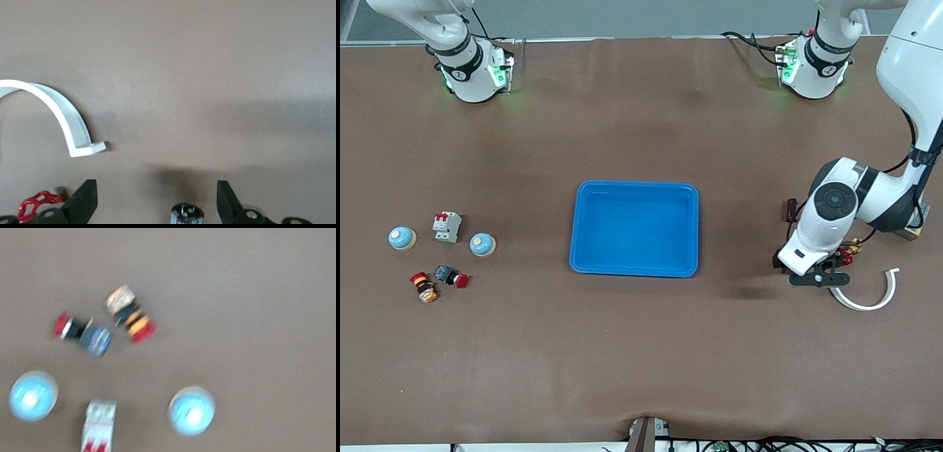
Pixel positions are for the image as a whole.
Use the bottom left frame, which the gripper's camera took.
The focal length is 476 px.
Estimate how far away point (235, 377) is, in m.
0.70
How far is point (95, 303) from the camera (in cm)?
68.7
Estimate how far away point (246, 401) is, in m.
0.70
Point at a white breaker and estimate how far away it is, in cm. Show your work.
Pixel: (98, 433)
Endpoints: (82, 430), (113, 434)
Span in pixels = sqrt((113 - 82)^2 + (434 - 430)^2) = 31 px
Actual span ≈ 4.2 cm
Depth = focal length * actual span / span in pixels = 476 * 4.2 / 31 = 64.5 cm
